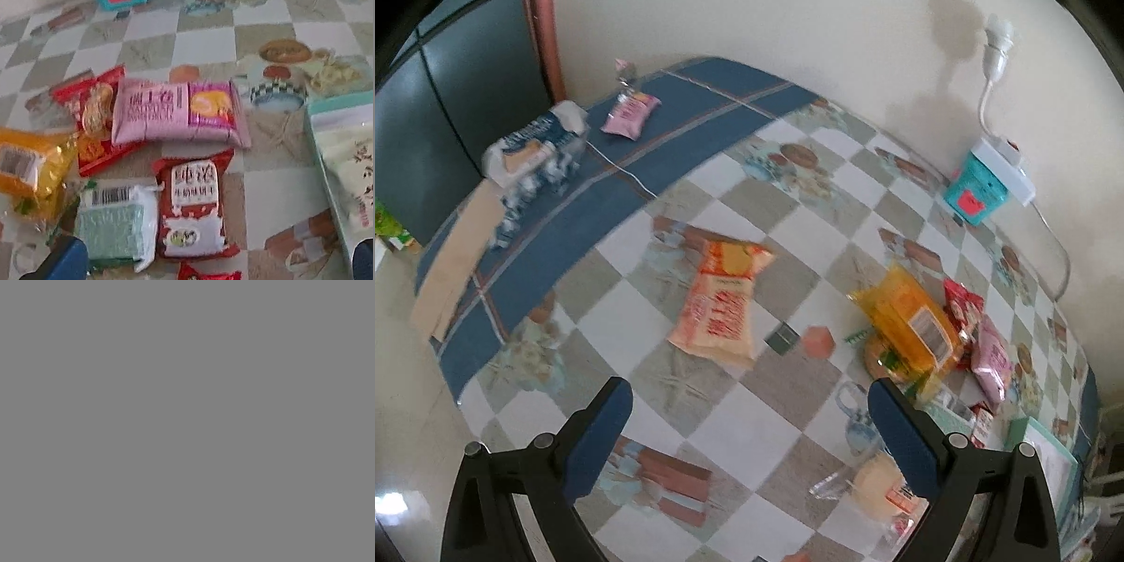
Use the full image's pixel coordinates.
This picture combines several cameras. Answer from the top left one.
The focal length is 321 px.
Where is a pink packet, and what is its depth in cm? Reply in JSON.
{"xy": [181, 112], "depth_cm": 23.2}
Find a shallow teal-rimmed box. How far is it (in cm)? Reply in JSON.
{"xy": [321, 143], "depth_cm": 22.6}
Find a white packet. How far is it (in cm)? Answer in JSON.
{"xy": [371, 177], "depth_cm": 19.9}
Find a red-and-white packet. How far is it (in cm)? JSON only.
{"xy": [194, 205], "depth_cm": 20.3}
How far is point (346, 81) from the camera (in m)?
0.276
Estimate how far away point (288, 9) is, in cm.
34.9
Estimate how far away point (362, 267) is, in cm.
9.5
